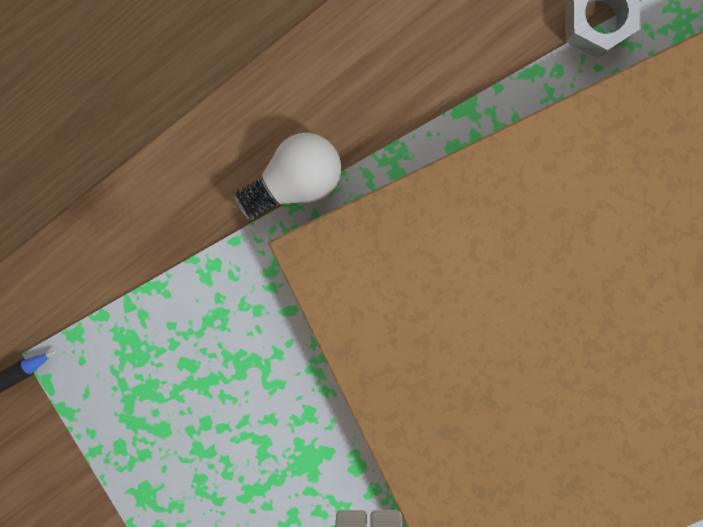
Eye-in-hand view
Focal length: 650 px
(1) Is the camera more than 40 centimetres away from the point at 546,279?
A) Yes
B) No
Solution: B)
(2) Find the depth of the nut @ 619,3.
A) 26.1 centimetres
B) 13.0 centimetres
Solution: A)
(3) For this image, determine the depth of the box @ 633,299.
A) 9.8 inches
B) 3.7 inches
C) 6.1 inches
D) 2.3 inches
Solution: A)
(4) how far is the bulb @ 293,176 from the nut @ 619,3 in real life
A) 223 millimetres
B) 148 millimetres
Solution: B)
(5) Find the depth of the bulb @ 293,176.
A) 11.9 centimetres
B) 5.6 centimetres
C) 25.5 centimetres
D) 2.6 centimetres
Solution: C)
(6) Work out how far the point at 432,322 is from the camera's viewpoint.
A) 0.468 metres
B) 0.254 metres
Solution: B)
